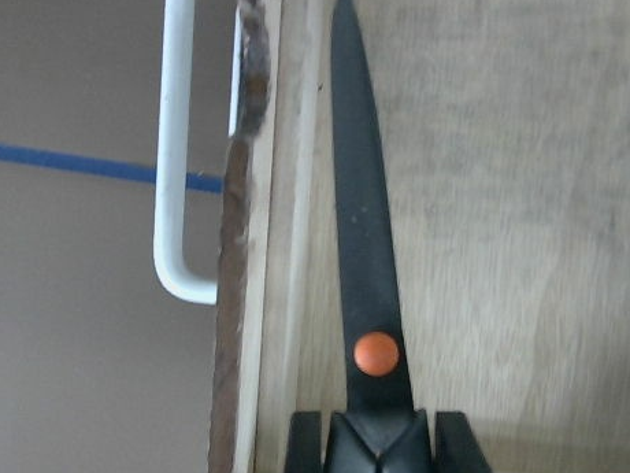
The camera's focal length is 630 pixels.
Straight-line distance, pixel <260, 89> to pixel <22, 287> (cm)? Roughly 24.1 cm.
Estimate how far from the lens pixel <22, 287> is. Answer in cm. I'd estimate 39.3 cm.
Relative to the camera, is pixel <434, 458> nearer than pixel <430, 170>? yes
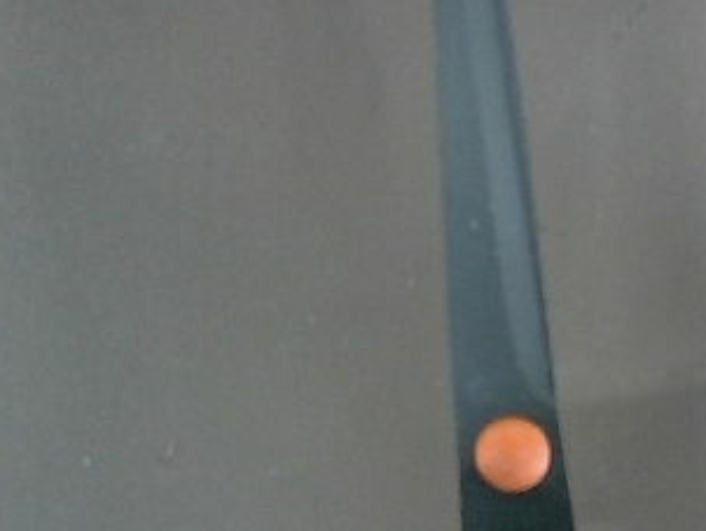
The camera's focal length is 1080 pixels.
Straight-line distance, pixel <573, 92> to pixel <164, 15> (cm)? Roughly 6.9 cm.
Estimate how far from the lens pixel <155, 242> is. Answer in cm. I'd estimate 18.7 cm.
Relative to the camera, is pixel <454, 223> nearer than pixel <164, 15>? yes
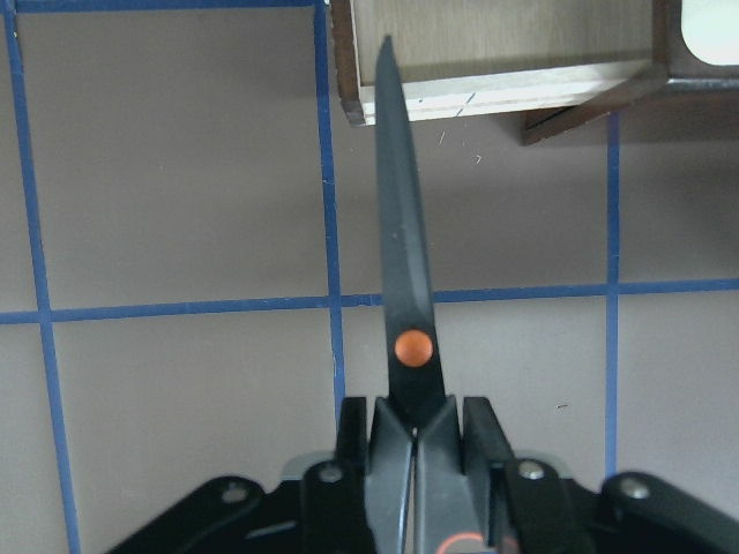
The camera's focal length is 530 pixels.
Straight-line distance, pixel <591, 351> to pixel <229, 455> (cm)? Roughly 32.5 cm.
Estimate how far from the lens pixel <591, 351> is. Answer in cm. I'd estimate 46.4 cm.
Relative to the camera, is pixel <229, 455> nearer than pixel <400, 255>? no
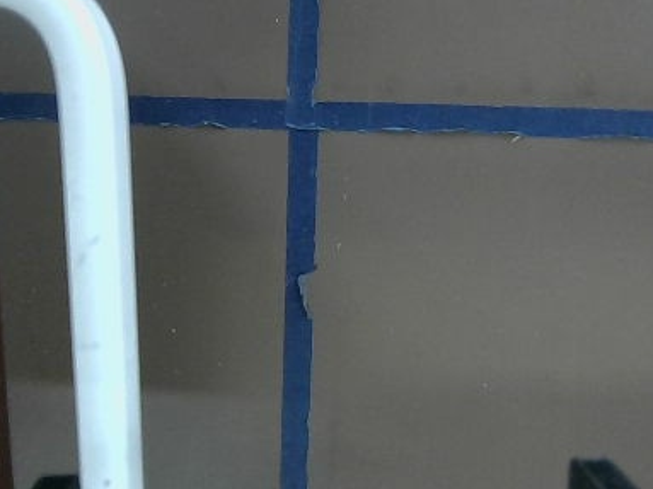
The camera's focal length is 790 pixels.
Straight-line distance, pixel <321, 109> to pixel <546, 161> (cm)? Roughly 7.6 cm.
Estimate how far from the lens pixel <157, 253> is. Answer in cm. I'd estimate 27.3 cm.
